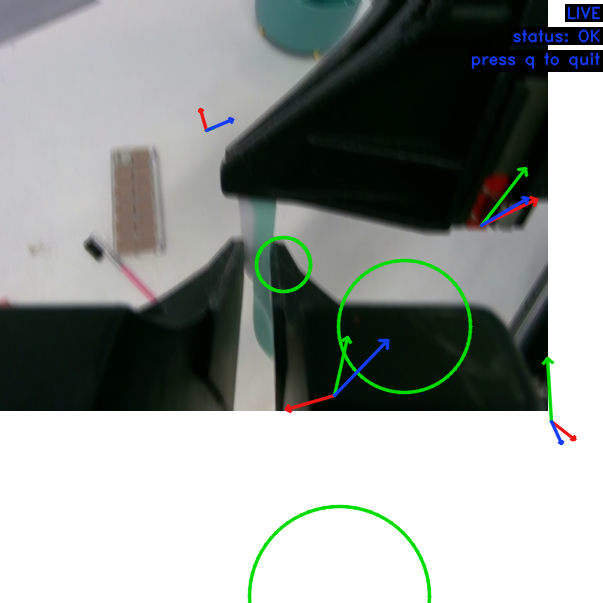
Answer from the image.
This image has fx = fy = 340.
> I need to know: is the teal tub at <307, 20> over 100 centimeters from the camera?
nope
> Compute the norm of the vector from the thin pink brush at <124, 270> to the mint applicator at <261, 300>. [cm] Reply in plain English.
approx 24.5 centimeters
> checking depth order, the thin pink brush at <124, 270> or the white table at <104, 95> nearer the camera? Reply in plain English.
Looks like the thin pink brush.
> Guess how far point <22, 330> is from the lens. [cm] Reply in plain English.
It's 3.2 centimeters away.
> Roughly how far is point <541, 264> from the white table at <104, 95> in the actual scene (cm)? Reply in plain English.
Estimated: 61.6 centimeters.
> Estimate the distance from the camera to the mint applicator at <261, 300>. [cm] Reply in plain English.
The depth is 16.1 centimeters.
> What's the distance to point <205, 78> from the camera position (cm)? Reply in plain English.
Point <205, 78> sits about 45.5 centimeters away.
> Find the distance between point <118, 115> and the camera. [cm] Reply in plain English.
About 41.5 centimeters.
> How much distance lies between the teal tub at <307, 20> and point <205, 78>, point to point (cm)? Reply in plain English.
About 15.2 centimeters, straight-line.
